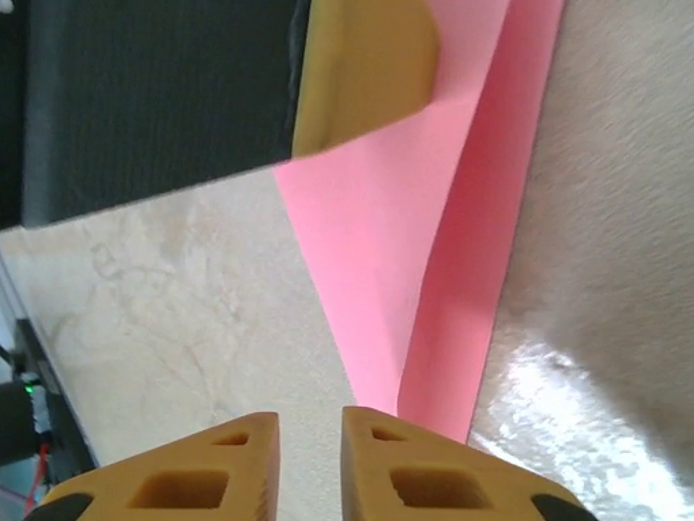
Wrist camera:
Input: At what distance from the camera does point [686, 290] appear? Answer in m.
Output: 0.091 meters.
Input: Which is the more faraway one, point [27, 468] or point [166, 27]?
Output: Point [27, 468].
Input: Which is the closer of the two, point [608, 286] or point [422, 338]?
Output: Point [608, 286].
